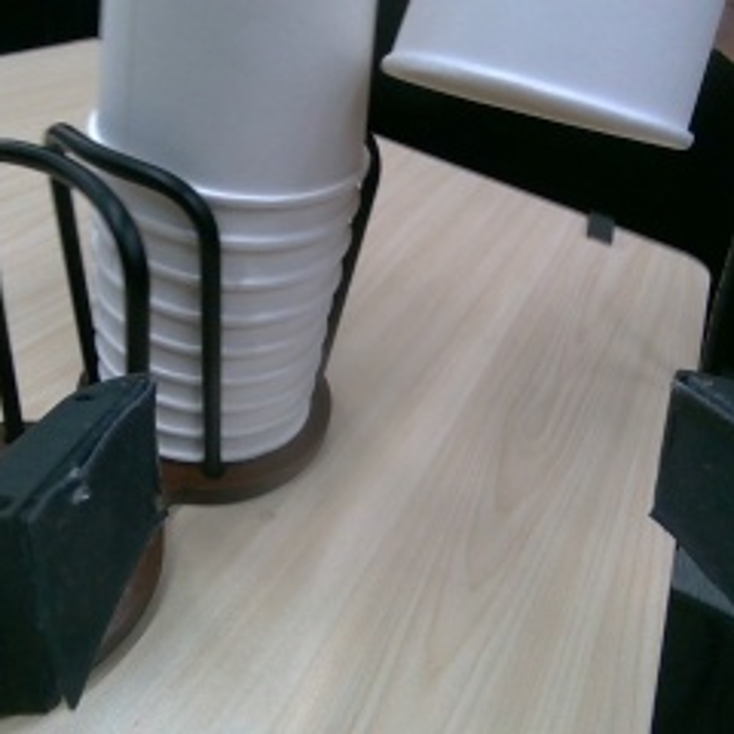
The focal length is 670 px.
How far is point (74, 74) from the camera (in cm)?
55.6
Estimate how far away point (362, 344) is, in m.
0.351
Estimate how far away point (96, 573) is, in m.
0.078
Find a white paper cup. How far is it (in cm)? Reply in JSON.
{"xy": [591, 65], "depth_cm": 14.7}
